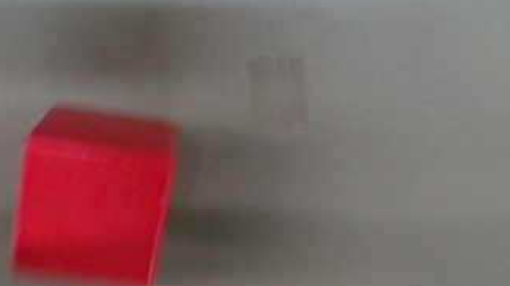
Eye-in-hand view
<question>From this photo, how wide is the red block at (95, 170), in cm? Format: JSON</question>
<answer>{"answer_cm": 4.8}</answer>
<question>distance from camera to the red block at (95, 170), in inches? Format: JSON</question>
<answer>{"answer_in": 7.8}</answer>
